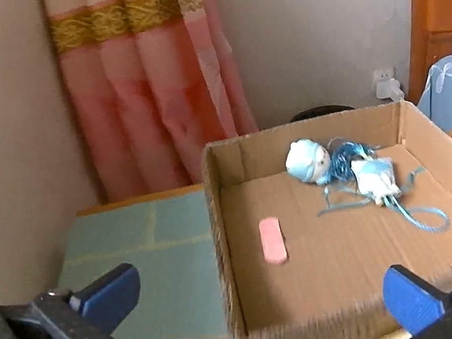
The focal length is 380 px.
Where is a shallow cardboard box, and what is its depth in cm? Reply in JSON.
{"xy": [369, 280], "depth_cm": 31.4}
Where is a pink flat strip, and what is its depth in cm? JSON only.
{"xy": [274, 241], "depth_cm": 36.4}
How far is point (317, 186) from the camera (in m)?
0.428
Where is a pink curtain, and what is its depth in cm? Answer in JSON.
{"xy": [132, 28], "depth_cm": 58.5}
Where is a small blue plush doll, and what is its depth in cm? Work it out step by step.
Pixel: (310, 161)
Edges: (288, 153), (327, 169)
Size in pixels = √((327 − 288)² + (169 − 153)²) = 42 px
Actual size ≈ 4.7 cm
Distance = focal length × actual size / size in pixels = 380 × 4.7 / 42 = 42.5 cm
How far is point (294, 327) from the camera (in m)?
0.224
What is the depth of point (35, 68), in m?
0.488
